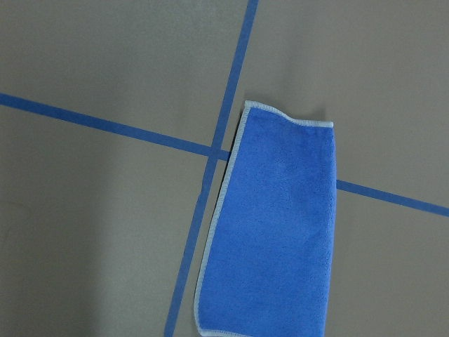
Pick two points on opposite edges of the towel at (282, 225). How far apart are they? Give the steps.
Physical span ≈ 13.4 cm
Edges: (212, 217), (333, 231)
Apparent span = √((333 - 212)² + (231 - 217)²) = 122 px
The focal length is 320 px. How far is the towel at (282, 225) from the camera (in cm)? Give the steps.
Distance from the camera = focal length · physical span / apparent span = 320 · 13.4 / 122 = 35.1 cm
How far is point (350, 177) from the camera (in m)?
0.358
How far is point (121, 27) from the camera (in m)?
0.302
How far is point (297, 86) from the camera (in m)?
0.338
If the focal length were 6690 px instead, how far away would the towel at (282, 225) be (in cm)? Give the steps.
Distance from the camera = focal length · physical span / apparent span = 6690 · 13.4 / 122 = 734.8 cm
